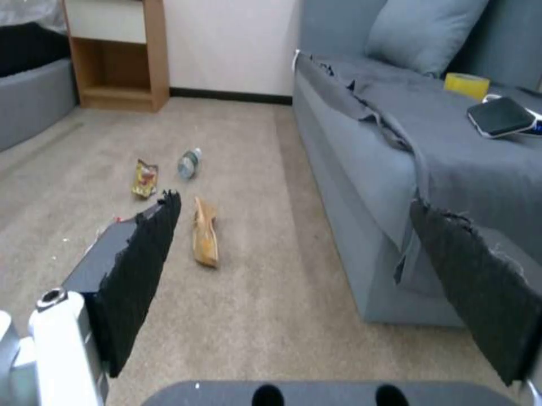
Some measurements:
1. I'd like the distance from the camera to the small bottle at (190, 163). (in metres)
0.993 metres.
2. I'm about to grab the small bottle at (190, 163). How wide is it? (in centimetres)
7.6 centimetres.
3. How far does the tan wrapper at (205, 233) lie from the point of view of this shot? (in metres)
0.697 metres.
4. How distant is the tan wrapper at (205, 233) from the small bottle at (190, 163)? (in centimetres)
36.1 centimetres.
